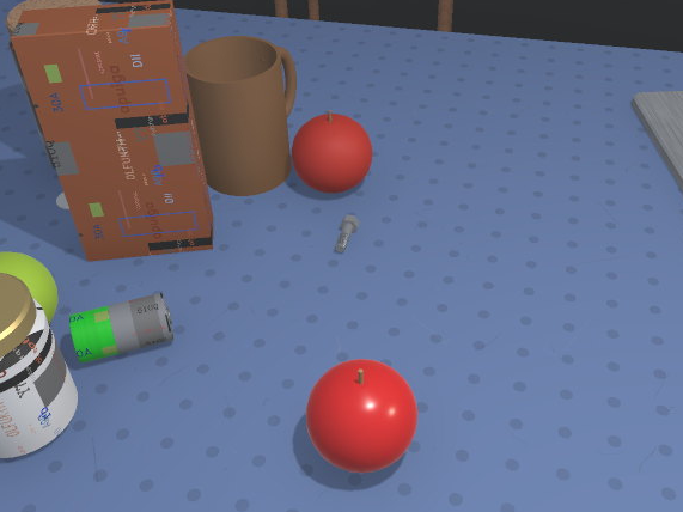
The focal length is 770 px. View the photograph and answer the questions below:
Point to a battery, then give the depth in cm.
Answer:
[121, 328], 50.4 cm

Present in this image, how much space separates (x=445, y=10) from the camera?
172.8cm

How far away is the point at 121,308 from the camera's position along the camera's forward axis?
1.675 ft

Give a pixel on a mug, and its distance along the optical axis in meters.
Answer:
(242, 111), 0.594 meters

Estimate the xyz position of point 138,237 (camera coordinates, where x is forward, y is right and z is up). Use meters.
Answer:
(0.583, -0.153, 0.014)

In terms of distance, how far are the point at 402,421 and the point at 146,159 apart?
25.9cm

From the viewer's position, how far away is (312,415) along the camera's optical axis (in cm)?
42.9

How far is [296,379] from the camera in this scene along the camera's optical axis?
1.650ft

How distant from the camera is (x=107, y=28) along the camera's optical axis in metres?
0.47

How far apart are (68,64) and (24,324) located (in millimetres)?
169

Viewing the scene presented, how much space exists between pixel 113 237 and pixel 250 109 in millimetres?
142

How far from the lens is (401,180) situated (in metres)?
0.66

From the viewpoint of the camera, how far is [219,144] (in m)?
0.62

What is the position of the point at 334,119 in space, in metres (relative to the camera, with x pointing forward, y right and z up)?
(0.619, -0.006, 0.110)

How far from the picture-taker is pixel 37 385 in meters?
0.44

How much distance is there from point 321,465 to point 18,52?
1.020 ft

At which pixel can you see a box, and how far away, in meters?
(119,126), 0.518 meters
